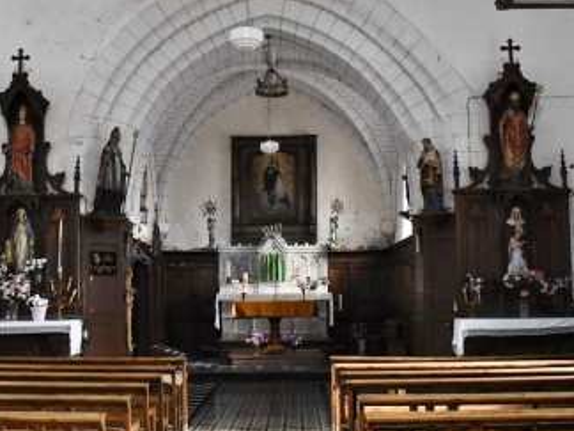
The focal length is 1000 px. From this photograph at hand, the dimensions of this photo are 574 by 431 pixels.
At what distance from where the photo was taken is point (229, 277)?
22.1 meters

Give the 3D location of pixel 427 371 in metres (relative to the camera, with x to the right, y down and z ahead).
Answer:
(1.26, 1.40, 9.03)

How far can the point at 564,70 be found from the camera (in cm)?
1530

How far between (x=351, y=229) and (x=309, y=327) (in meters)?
2.69

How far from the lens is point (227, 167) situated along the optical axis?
23.4 m

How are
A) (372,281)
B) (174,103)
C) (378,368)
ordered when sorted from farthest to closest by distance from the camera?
(372,281)
(174,103)
(378,368)

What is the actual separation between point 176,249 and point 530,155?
32.1 feet

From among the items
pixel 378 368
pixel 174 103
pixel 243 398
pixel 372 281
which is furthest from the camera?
pixel 372 281

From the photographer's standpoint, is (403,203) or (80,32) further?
(403,203)

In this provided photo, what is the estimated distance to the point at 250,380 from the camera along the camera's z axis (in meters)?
16.2

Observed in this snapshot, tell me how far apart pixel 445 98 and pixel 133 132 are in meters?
5.07

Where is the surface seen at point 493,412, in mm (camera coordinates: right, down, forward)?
(1194, 1141, 5870)

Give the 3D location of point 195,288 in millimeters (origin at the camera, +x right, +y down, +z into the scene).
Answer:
(-2029, 1615, 22160)

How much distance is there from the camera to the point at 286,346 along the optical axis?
769 inches

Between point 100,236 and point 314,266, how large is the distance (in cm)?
802

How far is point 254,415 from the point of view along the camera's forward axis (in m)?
11.8

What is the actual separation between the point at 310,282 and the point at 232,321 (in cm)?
187

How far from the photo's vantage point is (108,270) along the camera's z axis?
1507cm

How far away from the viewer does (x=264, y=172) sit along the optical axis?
23.3m

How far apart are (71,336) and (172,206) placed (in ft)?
31.9

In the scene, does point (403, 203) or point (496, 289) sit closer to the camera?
point (496, 289)

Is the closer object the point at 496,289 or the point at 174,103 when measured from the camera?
the point at 496,289

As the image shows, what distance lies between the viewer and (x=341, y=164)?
23411 mm
